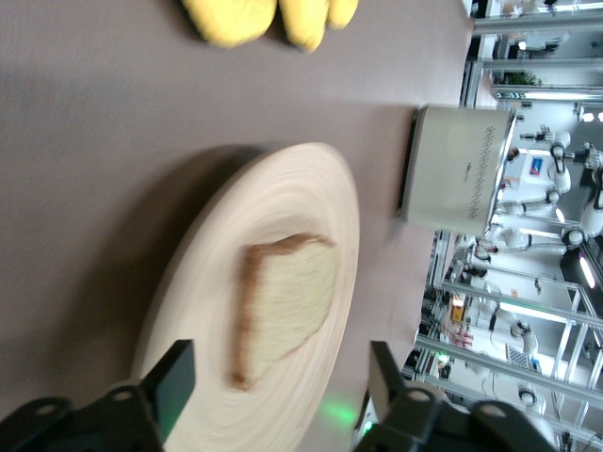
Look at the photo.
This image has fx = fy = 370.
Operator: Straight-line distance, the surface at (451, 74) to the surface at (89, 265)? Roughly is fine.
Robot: 1131 millimeters.
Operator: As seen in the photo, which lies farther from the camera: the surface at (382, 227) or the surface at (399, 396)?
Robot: The surface at (382, 227).
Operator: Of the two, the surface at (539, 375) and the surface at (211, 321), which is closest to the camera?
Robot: The surface at (211, 321).
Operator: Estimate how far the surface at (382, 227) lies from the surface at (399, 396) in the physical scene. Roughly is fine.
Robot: 583 millimeters.
